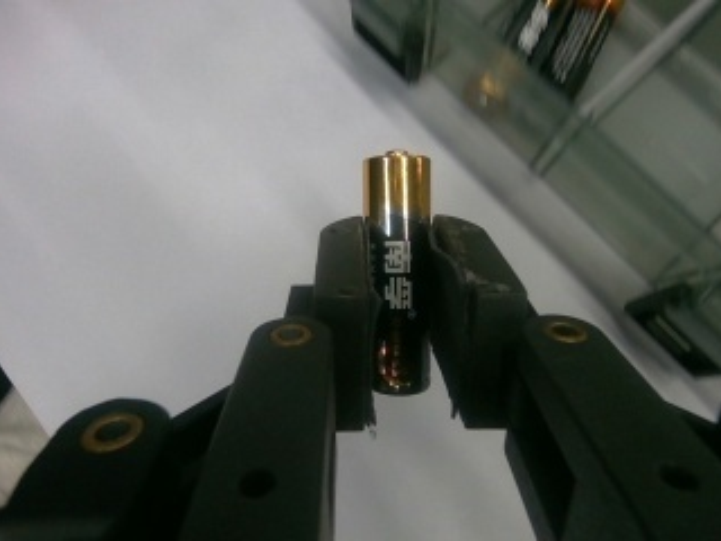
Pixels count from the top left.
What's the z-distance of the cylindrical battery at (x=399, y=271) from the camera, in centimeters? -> The depth is 9.3 centimeters.
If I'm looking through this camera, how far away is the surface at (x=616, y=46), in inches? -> About 6.0 inches from the camera.
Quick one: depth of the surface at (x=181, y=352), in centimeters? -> The surface at (x=181, y=352) sits about 14.9 centimeters away.
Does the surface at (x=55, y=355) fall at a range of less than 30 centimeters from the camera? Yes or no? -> Yes
